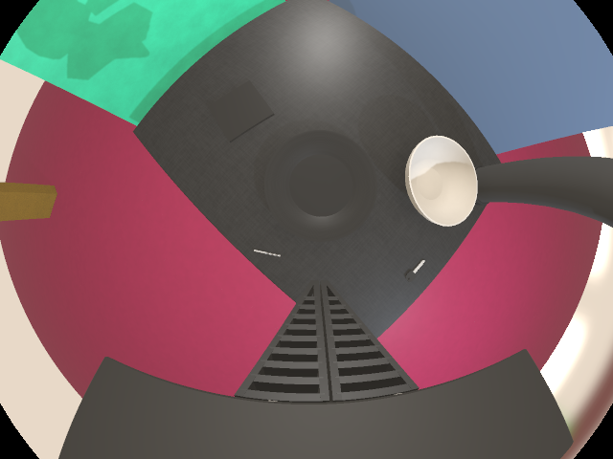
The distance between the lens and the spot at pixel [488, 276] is 130 centimeters.
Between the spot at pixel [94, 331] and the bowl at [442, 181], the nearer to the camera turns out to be the bowl at [442, 181].
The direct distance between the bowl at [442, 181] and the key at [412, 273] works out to 20 centimeters.
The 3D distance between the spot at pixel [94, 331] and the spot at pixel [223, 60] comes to 250 centimeters.
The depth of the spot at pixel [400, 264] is 39 centimeters.
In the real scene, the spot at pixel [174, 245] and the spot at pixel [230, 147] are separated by 112 centimeters, point to point.
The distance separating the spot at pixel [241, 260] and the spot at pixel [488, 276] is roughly 185 centimeters.
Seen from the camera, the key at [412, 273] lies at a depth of 39 centimeters.
